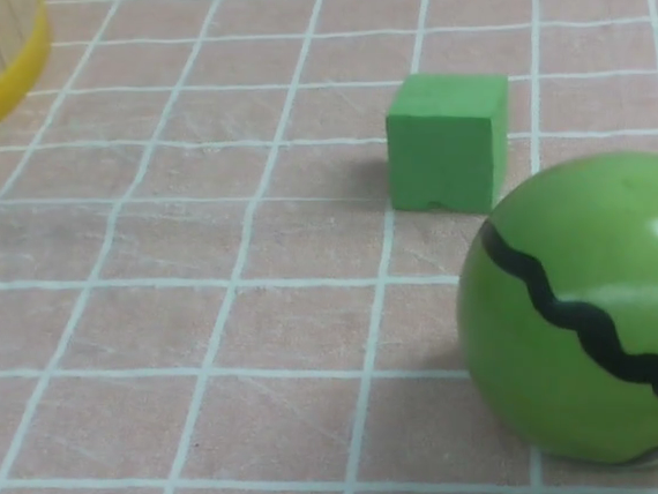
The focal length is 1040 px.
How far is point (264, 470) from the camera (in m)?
0.285
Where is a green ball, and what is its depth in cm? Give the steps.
Pixel: (620, 279)
Endpoints: (621, 152), (621, 465)
Size in the image = 465 − 152 = 313 px
Actual size ≈ 7.4 cm
Depth = focal length × actual size ÷ size in the image = 1040 × 7.4 ÷ 313 = 24.6 cm
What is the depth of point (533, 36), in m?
0.440
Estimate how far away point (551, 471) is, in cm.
27.5
